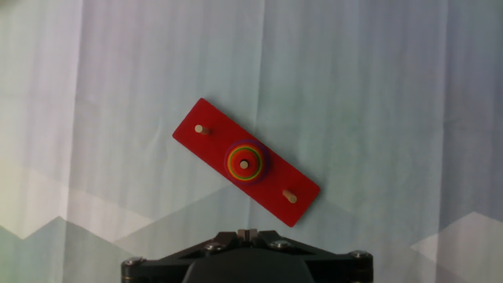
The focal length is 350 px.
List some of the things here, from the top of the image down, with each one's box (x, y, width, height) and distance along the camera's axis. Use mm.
red wooden peg board: [173, 98, 147, 129]; 397 mm
colorful stacking ring: [225, 141, 44, 43]; 360 mm

